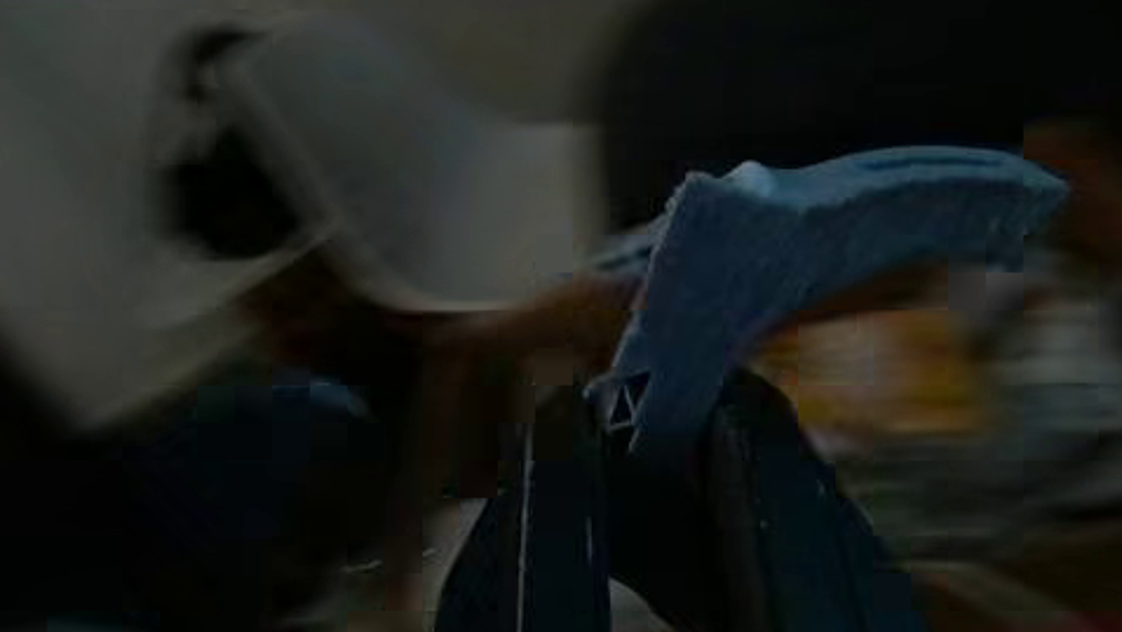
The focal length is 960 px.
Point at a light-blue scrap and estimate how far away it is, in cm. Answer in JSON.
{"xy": [829, 236], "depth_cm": 9.0}
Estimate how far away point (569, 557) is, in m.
0.075
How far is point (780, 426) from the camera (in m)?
0.087
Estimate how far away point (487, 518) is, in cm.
8.4
